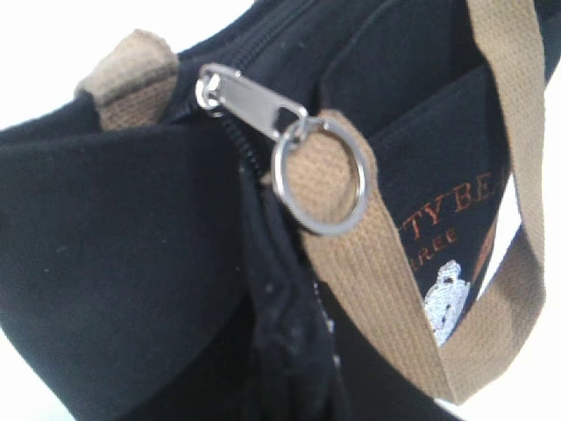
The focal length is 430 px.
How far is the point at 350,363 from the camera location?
0.256ft

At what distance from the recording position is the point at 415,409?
2.55 inches

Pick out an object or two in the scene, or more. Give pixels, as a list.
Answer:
- tan strap (368, 273)

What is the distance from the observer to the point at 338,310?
99 millimetres

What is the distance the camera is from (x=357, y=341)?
8.6 centimetres

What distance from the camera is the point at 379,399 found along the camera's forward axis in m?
0.067

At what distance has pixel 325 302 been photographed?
0.101 metres

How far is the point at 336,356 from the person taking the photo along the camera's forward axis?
3.15 inches

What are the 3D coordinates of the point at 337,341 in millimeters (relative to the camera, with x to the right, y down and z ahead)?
(11, 28, 85)

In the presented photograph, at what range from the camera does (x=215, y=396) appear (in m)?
0.068

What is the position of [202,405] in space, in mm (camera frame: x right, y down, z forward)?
(-12, 31, 65)
